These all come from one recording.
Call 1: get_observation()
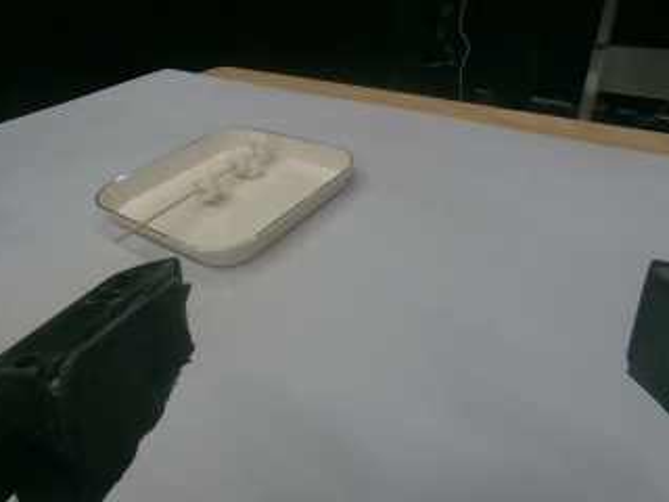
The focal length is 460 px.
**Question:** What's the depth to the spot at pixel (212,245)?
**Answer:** approximately 11.9 inches

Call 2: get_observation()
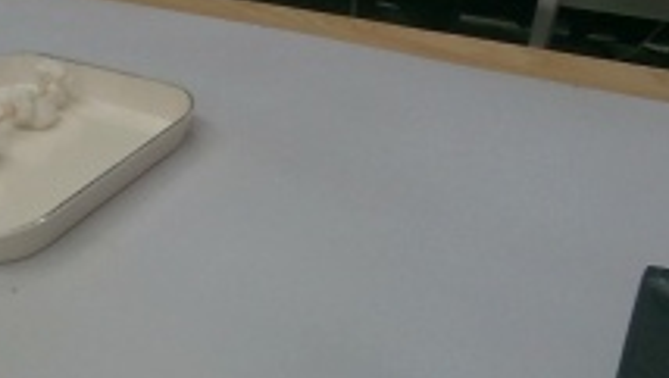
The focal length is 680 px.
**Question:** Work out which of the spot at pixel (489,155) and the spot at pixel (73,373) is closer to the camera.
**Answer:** the spot at pixel (73,373)

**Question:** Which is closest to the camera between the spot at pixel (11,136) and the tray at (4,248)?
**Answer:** the tray at (4,248)

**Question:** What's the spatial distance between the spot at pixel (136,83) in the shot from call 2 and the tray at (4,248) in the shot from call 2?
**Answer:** approximately 5.5 inches

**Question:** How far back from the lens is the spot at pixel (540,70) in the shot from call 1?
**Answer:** approximately 63.1 inches

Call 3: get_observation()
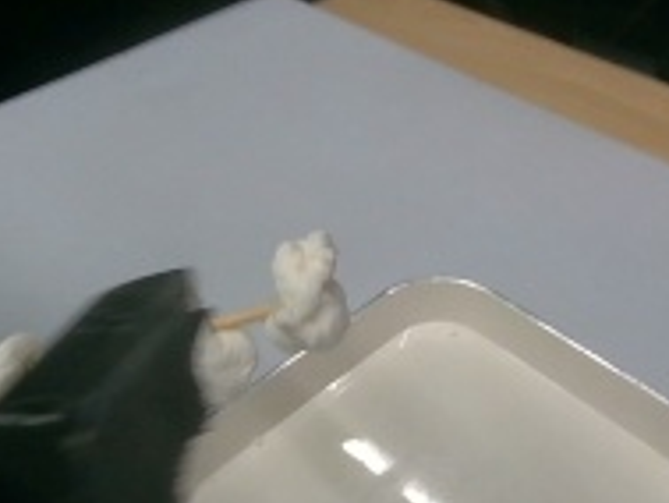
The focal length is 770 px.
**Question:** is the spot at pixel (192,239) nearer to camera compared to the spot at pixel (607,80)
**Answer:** yes

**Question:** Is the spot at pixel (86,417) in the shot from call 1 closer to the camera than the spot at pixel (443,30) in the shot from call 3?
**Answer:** yes

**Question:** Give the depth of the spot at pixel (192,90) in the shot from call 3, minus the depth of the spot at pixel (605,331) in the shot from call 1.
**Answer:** 10.1 inches

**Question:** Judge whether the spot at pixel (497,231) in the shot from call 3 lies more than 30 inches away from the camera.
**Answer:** no

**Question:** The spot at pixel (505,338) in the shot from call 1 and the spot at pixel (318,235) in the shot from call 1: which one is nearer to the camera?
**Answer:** the spot at pixel (505,338) in the shot from call 1

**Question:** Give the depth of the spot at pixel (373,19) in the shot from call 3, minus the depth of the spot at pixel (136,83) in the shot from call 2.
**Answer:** 8.0 inches

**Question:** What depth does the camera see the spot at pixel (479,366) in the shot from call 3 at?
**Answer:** approximately 11.1 inches

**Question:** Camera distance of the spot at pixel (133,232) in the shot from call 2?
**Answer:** approximately 10.9 inches

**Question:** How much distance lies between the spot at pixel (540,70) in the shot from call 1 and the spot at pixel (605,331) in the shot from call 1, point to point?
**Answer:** approximately 65.8 inches

